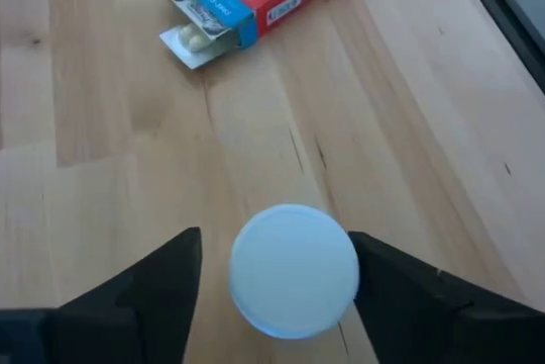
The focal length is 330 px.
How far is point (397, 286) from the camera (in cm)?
7.4
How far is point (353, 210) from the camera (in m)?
0.188
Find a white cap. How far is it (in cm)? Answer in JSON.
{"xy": [294, 268], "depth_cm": 11.1}
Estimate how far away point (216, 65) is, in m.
0.227
